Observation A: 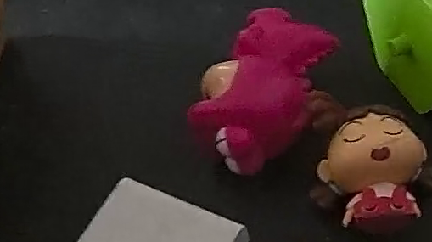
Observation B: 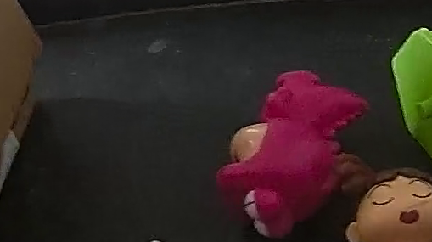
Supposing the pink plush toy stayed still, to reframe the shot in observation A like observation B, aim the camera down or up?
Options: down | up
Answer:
up
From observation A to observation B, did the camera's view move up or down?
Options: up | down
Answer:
up
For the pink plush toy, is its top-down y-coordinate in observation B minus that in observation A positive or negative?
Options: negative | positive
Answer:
positive
